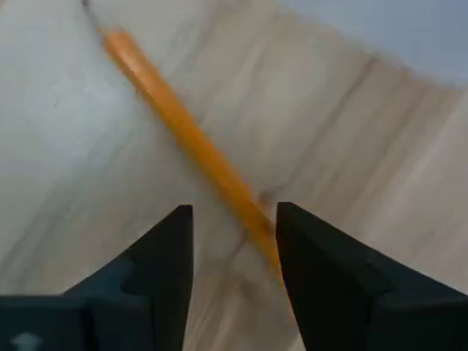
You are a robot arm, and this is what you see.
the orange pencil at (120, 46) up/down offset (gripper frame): Up 4.7 cm.
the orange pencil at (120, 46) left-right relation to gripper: Left.
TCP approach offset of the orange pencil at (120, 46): 1.9 cm.
